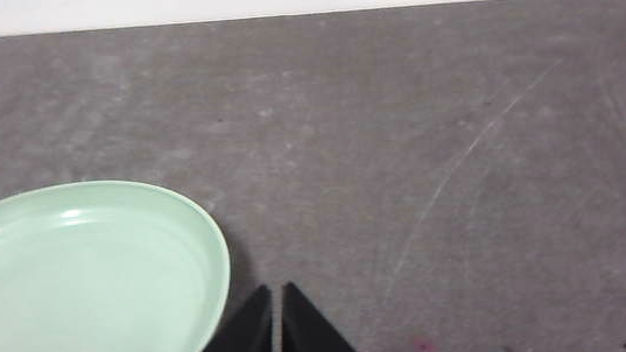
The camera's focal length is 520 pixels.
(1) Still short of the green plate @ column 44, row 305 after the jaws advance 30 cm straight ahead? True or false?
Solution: false
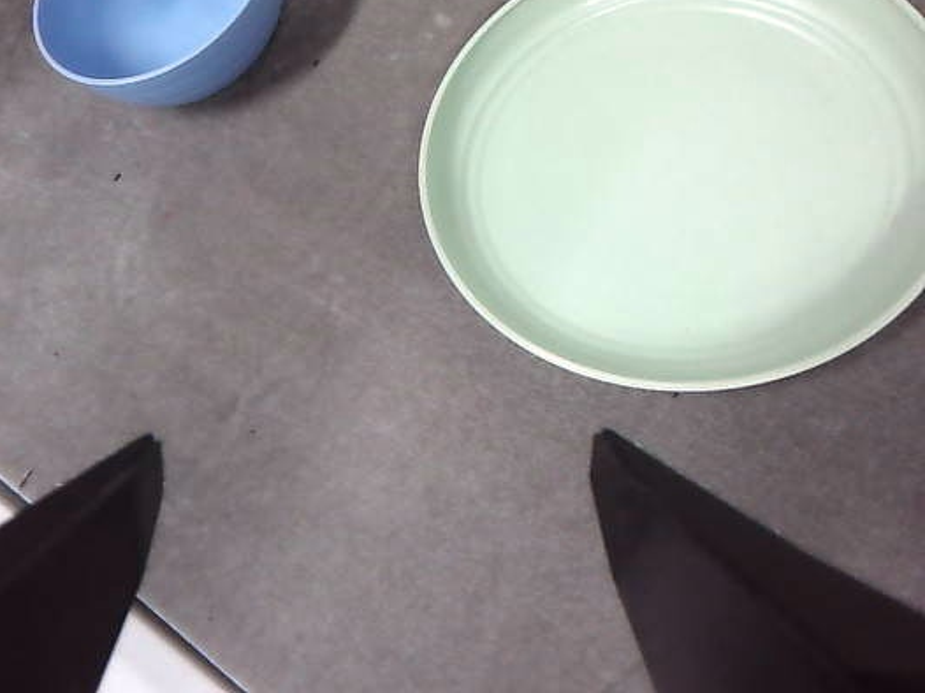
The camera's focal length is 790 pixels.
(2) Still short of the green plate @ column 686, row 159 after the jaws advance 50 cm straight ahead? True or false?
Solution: false
